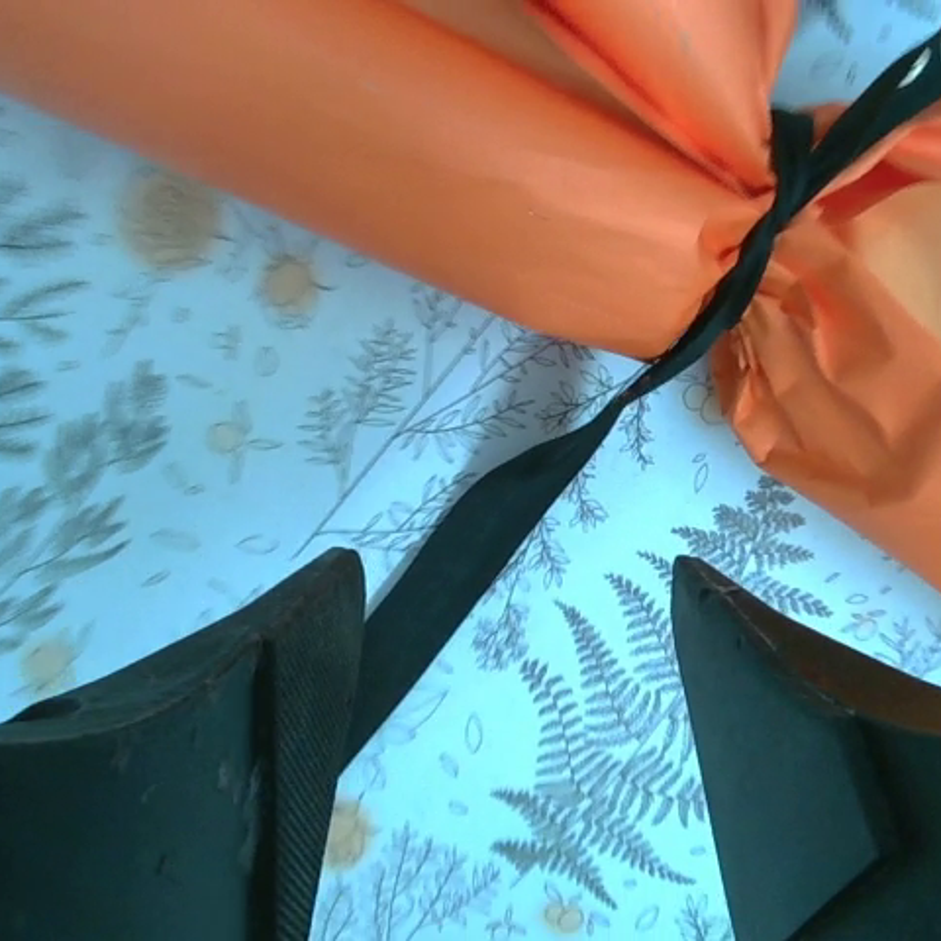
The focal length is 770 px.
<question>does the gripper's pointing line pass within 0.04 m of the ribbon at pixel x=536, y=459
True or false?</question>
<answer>False.</answer>
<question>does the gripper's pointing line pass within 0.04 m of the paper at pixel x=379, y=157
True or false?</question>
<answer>False.</answer>
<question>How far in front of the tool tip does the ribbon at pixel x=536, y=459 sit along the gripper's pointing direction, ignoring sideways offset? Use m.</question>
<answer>0.07 m.</answer>
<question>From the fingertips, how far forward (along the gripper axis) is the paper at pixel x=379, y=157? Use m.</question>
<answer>0.07 m.</answer>
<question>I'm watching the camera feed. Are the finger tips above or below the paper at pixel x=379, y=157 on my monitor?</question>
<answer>Below.</answer>
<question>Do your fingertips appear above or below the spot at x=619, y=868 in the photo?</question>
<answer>Above.</answer>
